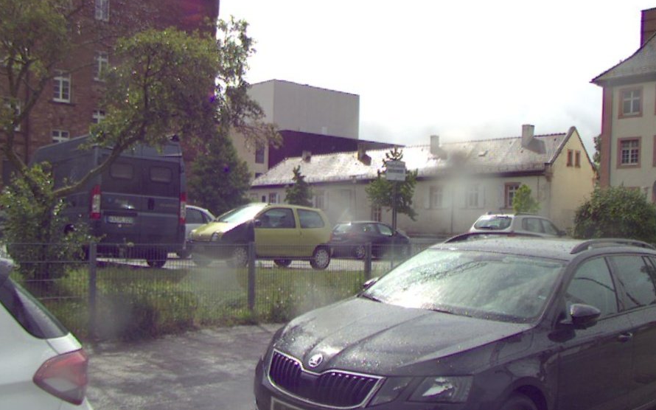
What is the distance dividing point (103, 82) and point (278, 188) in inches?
2786

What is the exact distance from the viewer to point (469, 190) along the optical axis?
62.1m

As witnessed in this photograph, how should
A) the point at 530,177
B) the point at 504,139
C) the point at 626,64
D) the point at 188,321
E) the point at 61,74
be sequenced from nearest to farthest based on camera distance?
the point at 188,321 < the point at 61,74 < the point at 626,64 < the point at 530,177 < the point at 504,139

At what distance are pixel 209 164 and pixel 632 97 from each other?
31.3m

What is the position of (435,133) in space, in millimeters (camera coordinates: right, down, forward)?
(9422, -6072, 67595)

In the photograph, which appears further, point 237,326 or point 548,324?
point 237,326

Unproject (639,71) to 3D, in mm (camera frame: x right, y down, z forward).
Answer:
(20502, -8496, 52322)

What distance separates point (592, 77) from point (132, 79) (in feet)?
167

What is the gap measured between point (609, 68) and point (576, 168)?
807 cm

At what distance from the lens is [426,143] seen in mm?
69381

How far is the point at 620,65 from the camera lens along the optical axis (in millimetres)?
54026

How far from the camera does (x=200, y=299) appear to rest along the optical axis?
10.7 meters

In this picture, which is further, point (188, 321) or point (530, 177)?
point (530, 177)

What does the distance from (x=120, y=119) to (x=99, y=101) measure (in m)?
1.90

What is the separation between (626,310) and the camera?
535cm

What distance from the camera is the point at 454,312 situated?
260 inches

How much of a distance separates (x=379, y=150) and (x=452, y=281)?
67.0 m

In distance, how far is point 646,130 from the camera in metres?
52.4

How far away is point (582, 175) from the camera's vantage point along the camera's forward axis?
196 feet

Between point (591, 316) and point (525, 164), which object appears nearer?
point (591, 316)

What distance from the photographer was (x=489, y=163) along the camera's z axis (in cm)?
6138

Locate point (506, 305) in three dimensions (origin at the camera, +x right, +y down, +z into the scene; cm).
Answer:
(146, 82, 631)

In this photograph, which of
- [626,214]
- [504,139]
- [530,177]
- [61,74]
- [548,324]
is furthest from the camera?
[504,139]
